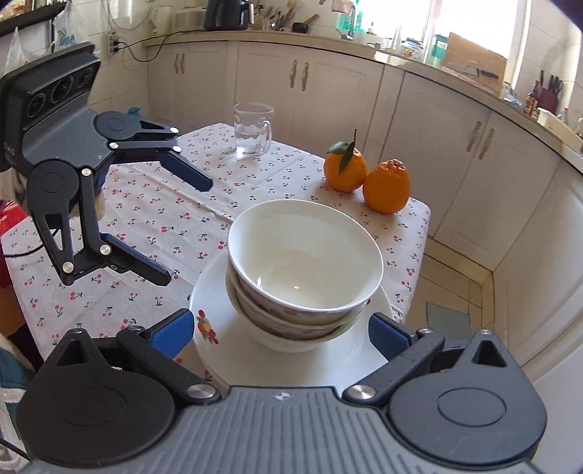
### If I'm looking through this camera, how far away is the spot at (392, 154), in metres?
It's 1.067 m away.

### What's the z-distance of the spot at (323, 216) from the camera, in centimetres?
22.3 cm.

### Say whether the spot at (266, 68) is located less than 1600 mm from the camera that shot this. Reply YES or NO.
YES.

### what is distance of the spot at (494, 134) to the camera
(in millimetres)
Approximately 751 mm.

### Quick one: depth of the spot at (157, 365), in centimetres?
6.5 cm.

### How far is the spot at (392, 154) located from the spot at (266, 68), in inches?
Straight line: 28.9 in.

